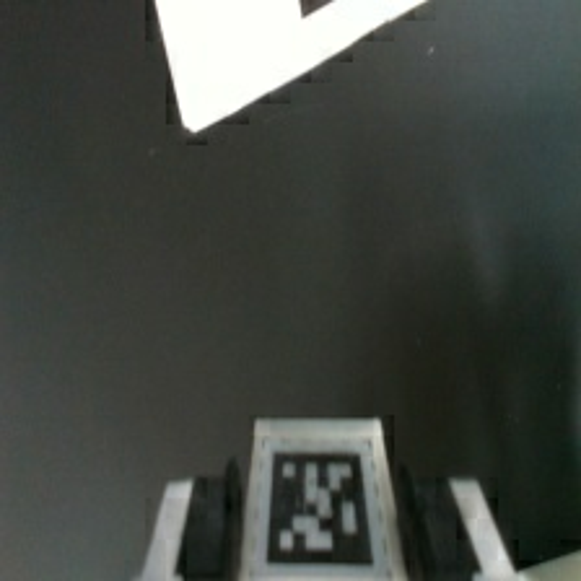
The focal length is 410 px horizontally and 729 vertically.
> Is the surface at (488, 499) or the surface at (92, 115) the nearer one?
The nearer one is the surface at (92, 115).
> distance camera the surface at (128, 374)
Approximately 181 millimeters.
> The surface at (558, 530) — depth?
Its depth is about 229 millimeters.
> Distance from the surface at (325, 307) to the surface at (128, 374)?
Best guess: 89 millimeters.
> Is the surface at (76, 486) at less than 86 millimeters from the camera?
no
> What's the distance from my viewpoint to the surface at (325, 307)?
The depth is 187 millimeters.
> Camera-to-surface at (188, 237) range?
About 174 millimeters from the camera.
